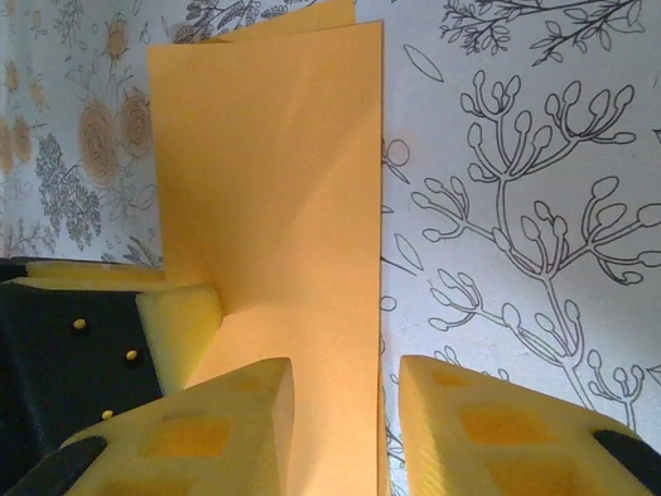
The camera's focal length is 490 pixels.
Distance of the paper seen at 270,179 from the lens? about 6.1 in
What lateral offset separates the paper seen at 270,179 from the gripper's fingertips? 0.9 in left
